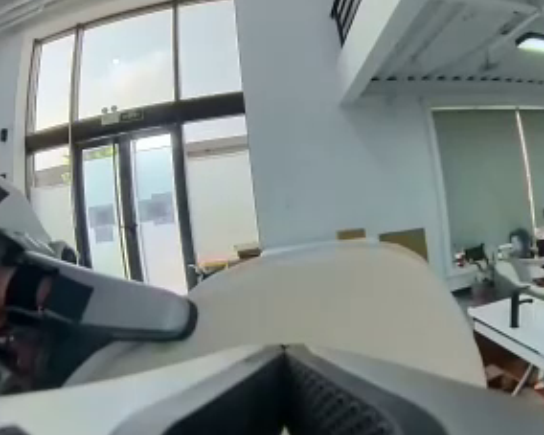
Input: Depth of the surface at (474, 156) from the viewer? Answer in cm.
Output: around 343.4 cm
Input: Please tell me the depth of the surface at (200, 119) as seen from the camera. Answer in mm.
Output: around 3522 mm
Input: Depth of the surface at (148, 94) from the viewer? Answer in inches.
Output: around 140.1 in
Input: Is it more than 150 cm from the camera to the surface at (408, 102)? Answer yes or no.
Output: yes
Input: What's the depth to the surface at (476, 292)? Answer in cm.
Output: around 314.2 cm
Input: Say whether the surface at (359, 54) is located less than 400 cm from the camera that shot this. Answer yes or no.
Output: yes
